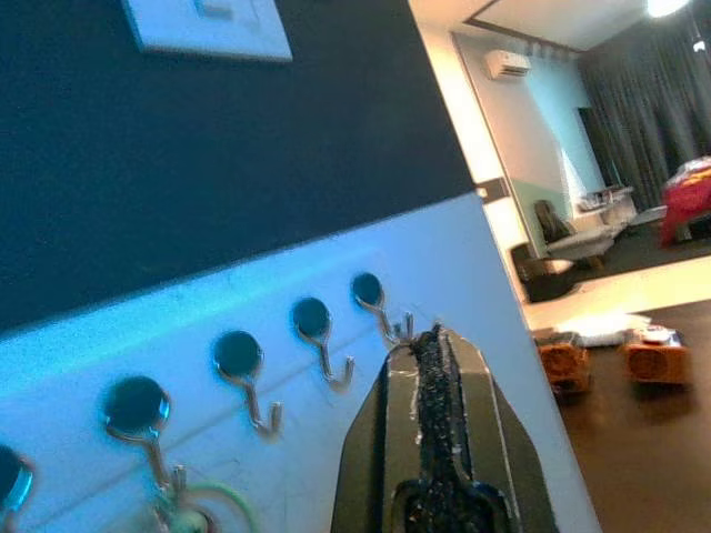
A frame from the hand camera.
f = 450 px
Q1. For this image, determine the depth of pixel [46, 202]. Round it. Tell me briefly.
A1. The camera is separated from pixel [46, 202] by 17 centimeters.

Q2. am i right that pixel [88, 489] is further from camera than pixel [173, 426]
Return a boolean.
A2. False

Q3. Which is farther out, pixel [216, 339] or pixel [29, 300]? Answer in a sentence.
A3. Comparing how far pixel [216, 339] and pixel [29, 300] are from the camera, the farther is pixel [216, 339].

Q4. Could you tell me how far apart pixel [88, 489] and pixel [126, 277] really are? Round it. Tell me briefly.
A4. The distance from pixel [88, 489] to pixel [126, 277] is 7 centimeters.

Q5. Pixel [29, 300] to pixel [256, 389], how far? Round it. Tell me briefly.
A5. Straight-line distance, pixel [29, 300] to pixel [256, 389]: 9 centimeters.

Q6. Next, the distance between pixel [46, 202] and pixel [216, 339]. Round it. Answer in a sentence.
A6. A string stretched from pixel [46, 202] to pixel [216, 339] would measure 8 centimeters.

